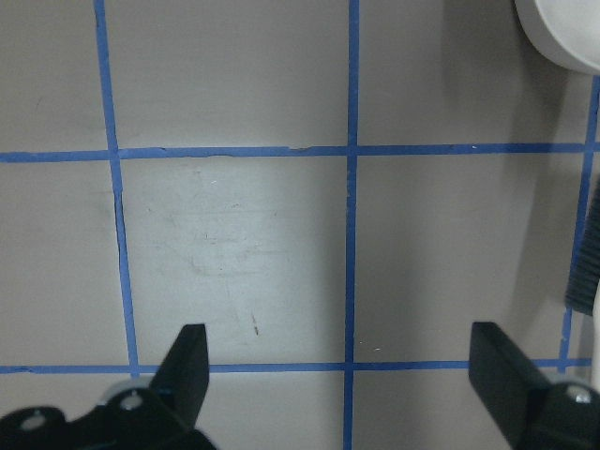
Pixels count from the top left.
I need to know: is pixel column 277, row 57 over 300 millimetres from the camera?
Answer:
yes
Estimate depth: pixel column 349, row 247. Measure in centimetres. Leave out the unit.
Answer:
46.1
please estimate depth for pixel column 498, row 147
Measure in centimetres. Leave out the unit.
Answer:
44.1
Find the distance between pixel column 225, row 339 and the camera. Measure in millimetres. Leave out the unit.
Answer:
481
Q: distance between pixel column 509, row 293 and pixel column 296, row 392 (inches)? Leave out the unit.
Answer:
10.1
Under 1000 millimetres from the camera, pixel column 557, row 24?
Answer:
yes
